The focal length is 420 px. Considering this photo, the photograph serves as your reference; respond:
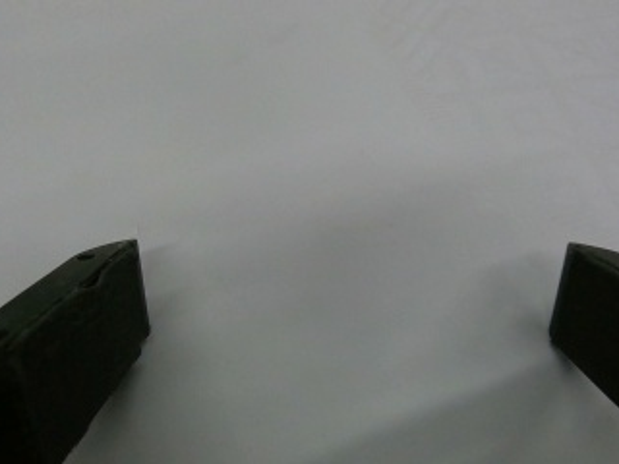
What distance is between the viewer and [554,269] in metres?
0.113

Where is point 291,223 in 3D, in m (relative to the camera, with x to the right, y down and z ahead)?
(-0.005, -0.002, 0.119)

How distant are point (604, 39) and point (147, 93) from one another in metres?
0.164

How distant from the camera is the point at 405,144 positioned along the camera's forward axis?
13.1cm

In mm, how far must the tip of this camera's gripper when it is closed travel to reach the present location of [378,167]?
33

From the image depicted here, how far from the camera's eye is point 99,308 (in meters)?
0.072

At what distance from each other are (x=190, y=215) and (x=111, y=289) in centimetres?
4.8

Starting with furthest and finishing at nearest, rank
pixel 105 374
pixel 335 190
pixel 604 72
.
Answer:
pixel 604 72 > pixel 335 190 > pixel 105 374

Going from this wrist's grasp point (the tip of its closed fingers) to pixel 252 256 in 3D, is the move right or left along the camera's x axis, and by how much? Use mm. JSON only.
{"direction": "left", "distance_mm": 25}

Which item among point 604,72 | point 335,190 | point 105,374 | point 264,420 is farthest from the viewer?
point 604,72

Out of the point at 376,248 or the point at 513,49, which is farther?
the point at 513,49

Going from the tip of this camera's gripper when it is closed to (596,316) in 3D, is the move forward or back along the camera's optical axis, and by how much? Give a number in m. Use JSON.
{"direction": "back", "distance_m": 0.036}

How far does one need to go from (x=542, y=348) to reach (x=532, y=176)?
0.169 ft

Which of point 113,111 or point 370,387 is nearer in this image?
point 370,387

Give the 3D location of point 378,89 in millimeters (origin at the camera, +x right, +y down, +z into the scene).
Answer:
(23, -48, 141)

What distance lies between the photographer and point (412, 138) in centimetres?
13.2

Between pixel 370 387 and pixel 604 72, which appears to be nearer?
pixel 370 387

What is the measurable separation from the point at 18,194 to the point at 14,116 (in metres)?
0.032

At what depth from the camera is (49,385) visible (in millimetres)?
59

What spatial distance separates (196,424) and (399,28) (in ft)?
0.477

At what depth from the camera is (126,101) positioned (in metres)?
0.140

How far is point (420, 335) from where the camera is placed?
105 mm

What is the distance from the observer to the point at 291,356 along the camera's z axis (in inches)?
4.05

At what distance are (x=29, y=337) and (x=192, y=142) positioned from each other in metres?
0.087

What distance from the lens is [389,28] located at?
15.4 cm

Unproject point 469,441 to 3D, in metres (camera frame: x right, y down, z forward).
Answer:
(0.036, 0.047, 0.094)

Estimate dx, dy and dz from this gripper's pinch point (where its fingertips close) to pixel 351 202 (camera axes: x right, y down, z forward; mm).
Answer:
(3, -16, 9)
